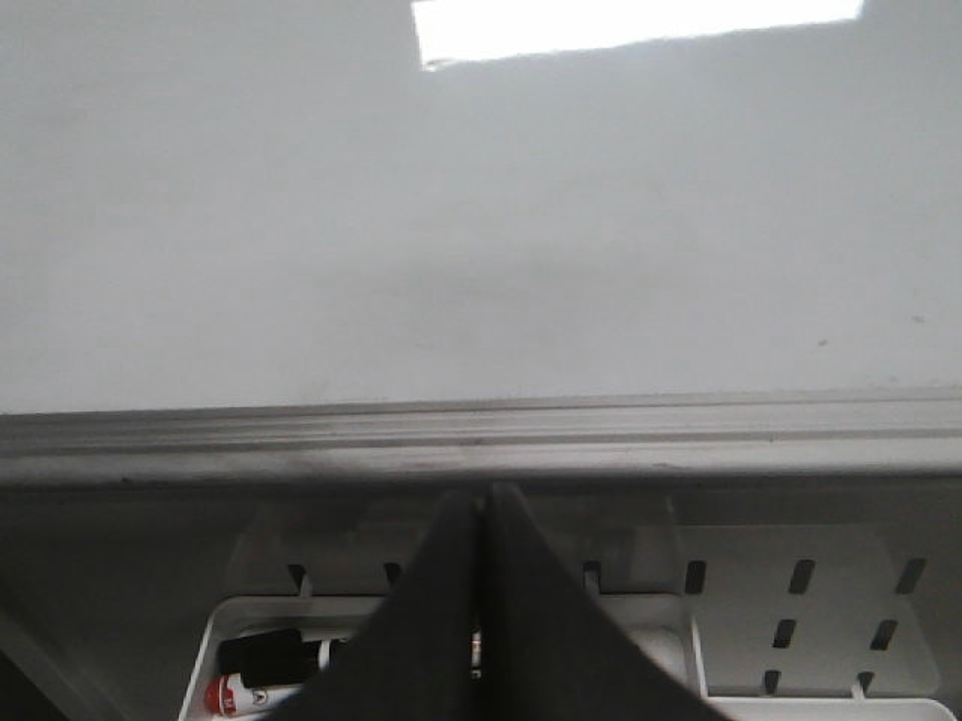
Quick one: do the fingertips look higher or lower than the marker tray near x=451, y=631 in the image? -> In the image, the fingertips appear higher than the marker tray near x=451, y=631.
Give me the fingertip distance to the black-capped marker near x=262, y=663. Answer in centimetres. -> The distance from the fingertips to the black-capped marker near x=262, y=663 is 22.4 centimetres.
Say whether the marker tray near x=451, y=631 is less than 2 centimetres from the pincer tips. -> no
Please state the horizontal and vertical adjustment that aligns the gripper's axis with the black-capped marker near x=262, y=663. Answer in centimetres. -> The alignment correction needed for the black-capped marker near x=262, y=663 in the tool frame is 8.9 centimetres left and 15.4 centimetres down.
